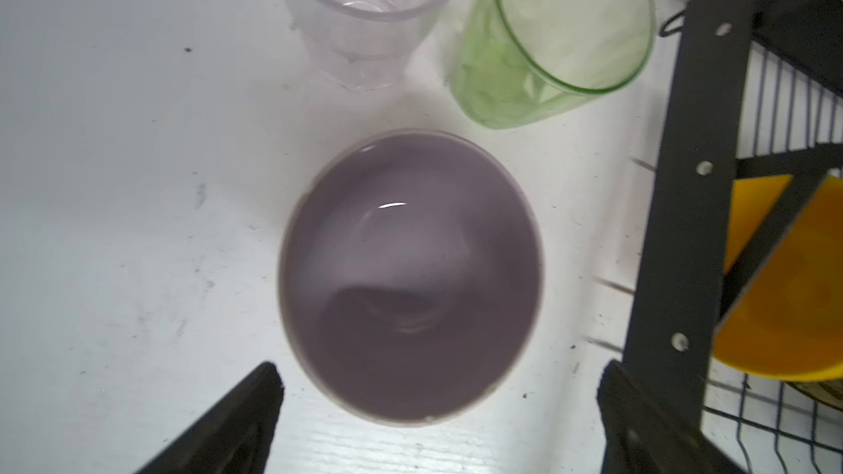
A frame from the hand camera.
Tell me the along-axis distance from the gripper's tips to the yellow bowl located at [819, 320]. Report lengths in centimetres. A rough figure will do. 6
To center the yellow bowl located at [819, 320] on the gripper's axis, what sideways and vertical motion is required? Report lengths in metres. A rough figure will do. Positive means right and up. [0.20, -0.05]
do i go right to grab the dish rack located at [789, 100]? yes
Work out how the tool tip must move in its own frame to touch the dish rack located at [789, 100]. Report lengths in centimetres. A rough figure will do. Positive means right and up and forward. [32, 2, 23]
